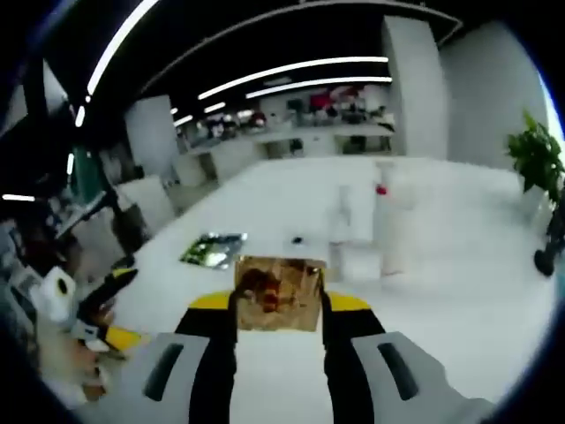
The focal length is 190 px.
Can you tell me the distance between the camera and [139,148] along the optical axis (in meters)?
3.030

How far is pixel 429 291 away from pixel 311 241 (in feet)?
0.872

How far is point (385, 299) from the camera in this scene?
235 millimetres

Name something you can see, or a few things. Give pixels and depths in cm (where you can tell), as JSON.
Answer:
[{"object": "sachet", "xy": [211, 251], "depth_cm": 42.6}, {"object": "shiny gold packet", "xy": [279, 290], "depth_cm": 10.6}, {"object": "bottles", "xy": [353, 225]}, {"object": "tube", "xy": [394, 212], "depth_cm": 19.5}]

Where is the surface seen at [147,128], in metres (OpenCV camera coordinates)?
(-2.897, -1.786, 3.031)

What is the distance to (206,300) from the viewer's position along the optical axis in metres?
0.088

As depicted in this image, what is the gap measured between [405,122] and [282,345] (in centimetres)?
271.6

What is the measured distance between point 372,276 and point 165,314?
38.5 centimetres

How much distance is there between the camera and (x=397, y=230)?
8.01 inches

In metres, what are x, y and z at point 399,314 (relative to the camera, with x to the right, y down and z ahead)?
(0.173, 0.152, 0.204)

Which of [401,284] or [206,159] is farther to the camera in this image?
[206,159]

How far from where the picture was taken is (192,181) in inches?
132.28

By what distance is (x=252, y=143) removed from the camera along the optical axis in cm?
262.9

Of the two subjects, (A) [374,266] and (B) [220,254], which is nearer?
(A) [374,266]

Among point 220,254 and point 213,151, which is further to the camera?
point 213,151

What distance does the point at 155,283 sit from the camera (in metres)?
0.339

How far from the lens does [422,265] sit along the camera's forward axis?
0.264 m

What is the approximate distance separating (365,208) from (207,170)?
3373 mm
